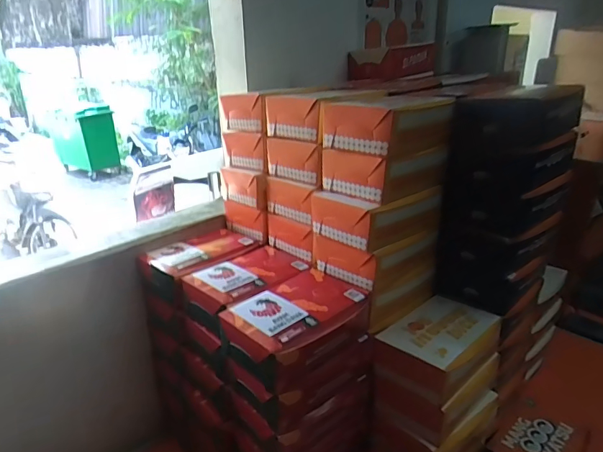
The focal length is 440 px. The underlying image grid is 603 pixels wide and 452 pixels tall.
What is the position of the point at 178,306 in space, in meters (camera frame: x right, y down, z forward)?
(-0.189, 0.125, 0.679)

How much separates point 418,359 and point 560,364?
837 mm

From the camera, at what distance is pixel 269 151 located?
721mm

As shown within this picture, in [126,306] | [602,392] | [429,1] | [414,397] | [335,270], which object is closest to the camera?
[414,397]

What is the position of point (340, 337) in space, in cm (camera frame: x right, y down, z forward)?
(5.1, 14.6, 57.6)

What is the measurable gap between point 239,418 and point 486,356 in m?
0.37

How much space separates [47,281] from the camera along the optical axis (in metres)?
0.67

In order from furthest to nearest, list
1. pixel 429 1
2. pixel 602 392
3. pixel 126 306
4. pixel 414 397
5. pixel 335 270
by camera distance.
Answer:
pixel 429 1
pixel 602 392
pixel 126 306
pixel 335 270
pixel 414 397

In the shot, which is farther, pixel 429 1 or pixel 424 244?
pixel 429 1

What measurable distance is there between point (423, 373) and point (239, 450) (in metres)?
0.29

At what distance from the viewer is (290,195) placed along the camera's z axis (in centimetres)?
70.9

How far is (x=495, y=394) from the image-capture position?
0.70m

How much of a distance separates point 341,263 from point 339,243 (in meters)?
0.03

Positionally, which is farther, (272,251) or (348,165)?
(272,251)

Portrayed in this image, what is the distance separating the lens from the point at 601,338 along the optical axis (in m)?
1.15

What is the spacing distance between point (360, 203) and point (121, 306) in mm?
448

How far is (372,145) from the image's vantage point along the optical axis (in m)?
0.57

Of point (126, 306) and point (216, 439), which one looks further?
point (126, 306)

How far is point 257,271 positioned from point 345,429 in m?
0.27

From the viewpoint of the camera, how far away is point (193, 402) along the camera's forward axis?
70.4 centimetres

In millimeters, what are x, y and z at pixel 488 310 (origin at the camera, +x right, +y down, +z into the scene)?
(295, 133, 692)

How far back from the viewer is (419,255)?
69.7 cm

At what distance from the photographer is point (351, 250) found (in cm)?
61.9
